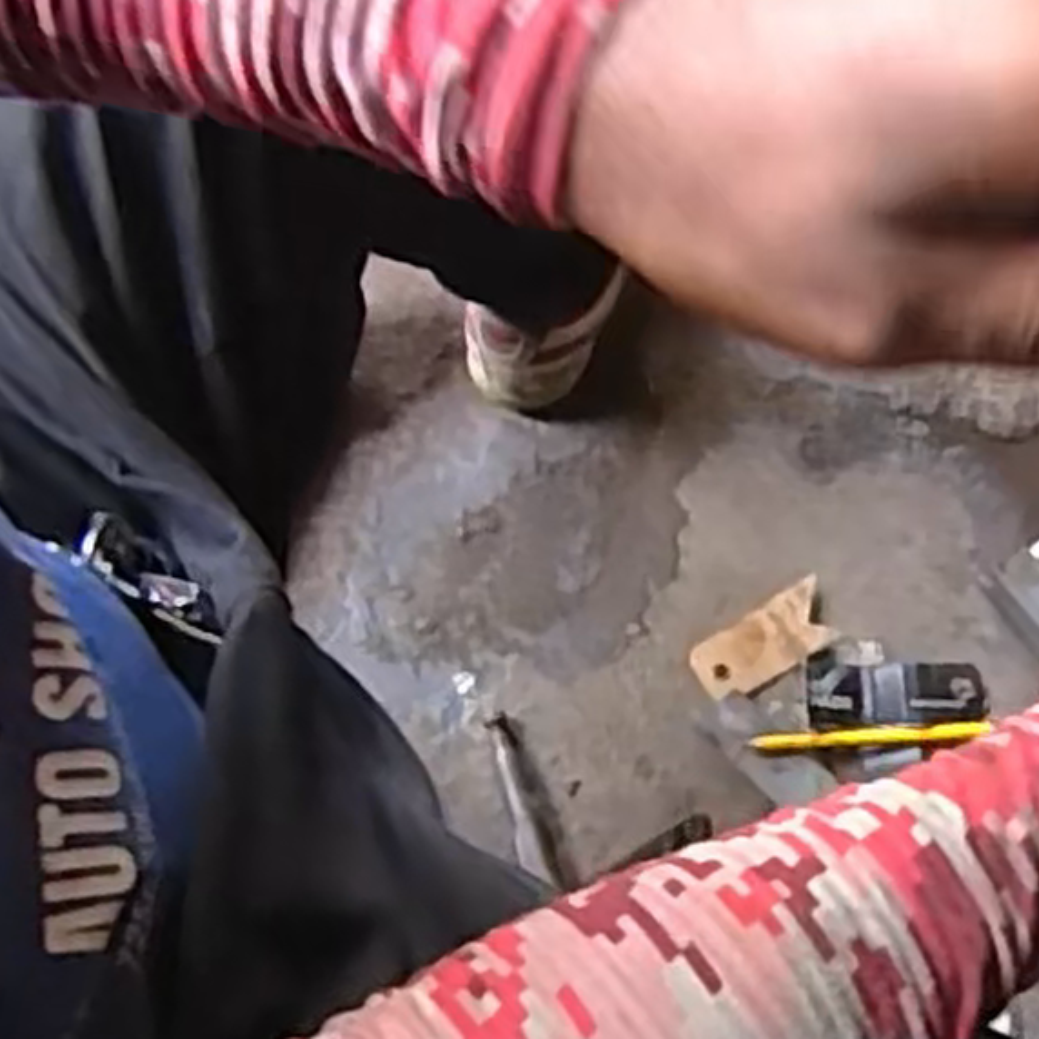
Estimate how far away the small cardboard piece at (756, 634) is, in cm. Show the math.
Edge pixels: (689, 669), (818, 586)
Actual size ≈ 9.4 cm
Apparent size = √((818 - 689)² + (669 - 586)²) = 153 px
Focal length ≈ 1370 px
Distance from the camera = focal length × actual size / apparent size = 1370 × 9.4 / 153 = 84.2 cm
